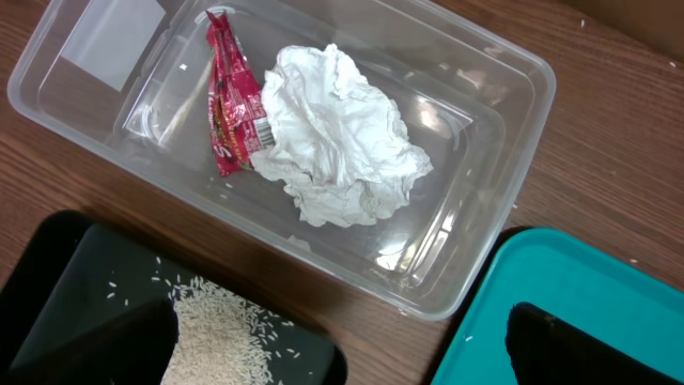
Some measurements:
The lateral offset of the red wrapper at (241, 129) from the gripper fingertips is 9 cm left.
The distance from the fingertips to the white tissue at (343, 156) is 20 cm.
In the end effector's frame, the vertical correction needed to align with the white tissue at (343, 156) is 3 cm down.
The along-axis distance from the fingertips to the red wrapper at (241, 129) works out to 22 cm.
